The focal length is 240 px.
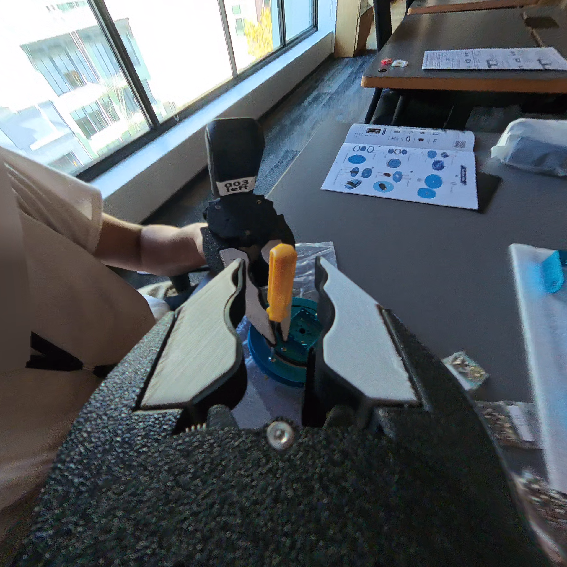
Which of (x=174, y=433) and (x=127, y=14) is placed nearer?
(x=174, y=433)

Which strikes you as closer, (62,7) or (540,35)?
(540,35)

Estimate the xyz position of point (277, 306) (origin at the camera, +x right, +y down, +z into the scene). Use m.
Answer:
(-0.005, 0.018, 0.181)

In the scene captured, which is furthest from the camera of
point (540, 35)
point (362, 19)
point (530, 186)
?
point (362, 19)

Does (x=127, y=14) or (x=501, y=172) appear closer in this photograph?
(x=501, y=172)

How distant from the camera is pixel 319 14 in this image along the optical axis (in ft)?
11.443

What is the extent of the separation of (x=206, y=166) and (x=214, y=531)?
2.350 meters

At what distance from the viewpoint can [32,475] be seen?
0.281 m

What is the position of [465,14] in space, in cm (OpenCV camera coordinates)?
(102.8, -152.0, 134.4)

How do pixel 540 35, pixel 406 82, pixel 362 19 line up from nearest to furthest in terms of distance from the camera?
pixel 406 82
pixel 540 35
pixel 362 19

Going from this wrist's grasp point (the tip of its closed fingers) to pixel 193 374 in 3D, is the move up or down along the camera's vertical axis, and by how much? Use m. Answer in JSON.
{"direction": "down", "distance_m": 0.041}

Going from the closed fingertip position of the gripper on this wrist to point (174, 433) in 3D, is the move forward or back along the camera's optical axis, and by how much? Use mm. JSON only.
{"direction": "back", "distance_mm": 97}

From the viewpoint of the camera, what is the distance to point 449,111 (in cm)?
100.2

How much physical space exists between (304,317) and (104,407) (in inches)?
9.63

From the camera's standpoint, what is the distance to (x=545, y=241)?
0.369 meters

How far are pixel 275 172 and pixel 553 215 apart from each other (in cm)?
184.5

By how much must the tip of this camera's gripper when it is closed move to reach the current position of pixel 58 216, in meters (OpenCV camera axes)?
(-0.336, -0.085, 0.204)

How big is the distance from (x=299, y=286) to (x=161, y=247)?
28.3cm

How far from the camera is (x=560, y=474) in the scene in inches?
8.36

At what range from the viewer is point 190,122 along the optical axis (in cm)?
193.0

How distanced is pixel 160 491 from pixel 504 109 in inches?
51.96

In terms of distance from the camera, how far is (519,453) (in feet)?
0.739

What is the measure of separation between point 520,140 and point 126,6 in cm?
228.4

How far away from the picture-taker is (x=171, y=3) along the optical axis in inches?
67.38

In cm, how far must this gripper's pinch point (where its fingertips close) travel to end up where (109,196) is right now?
168.3

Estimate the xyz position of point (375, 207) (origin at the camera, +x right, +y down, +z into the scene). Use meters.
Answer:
(0.175, -0.144, 0.452)

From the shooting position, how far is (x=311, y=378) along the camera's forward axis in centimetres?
25.7
